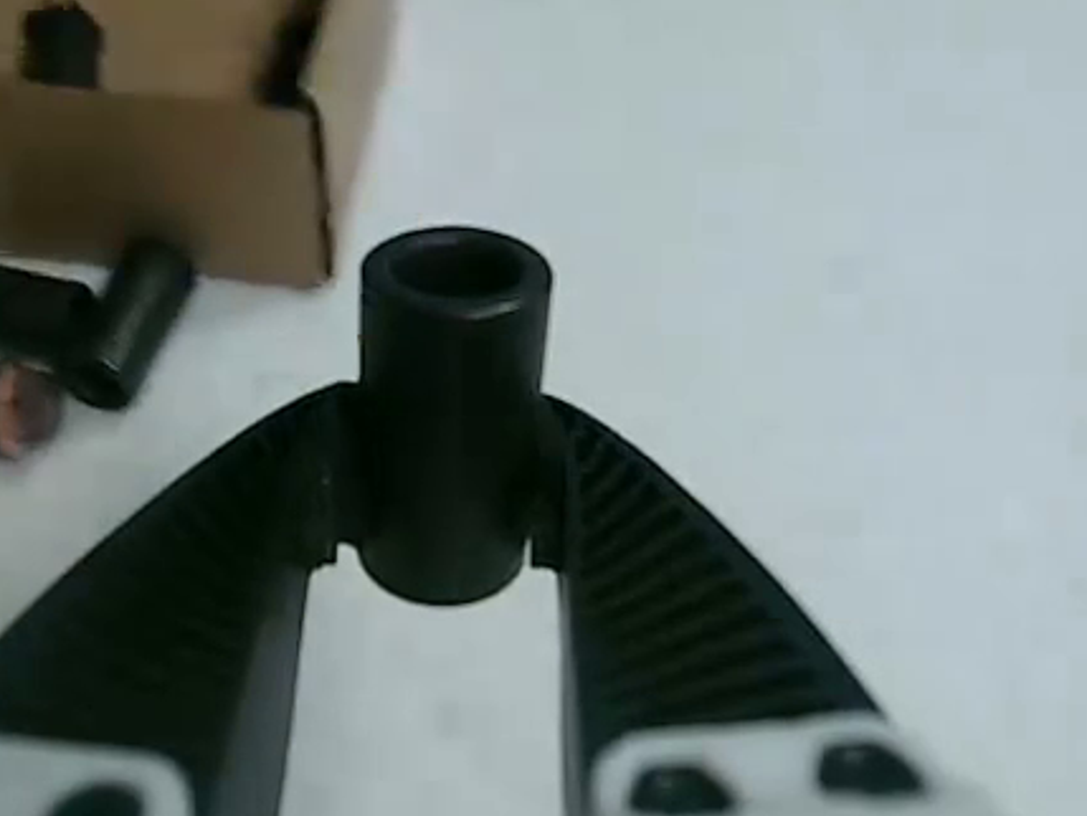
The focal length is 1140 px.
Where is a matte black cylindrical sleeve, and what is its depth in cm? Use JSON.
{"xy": [449, 394], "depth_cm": 11.3}
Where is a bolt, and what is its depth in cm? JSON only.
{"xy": [16, 411], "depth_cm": 22.4}
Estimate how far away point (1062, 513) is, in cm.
23.4
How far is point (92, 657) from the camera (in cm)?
8.7
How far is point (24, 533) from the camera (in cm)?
21.9
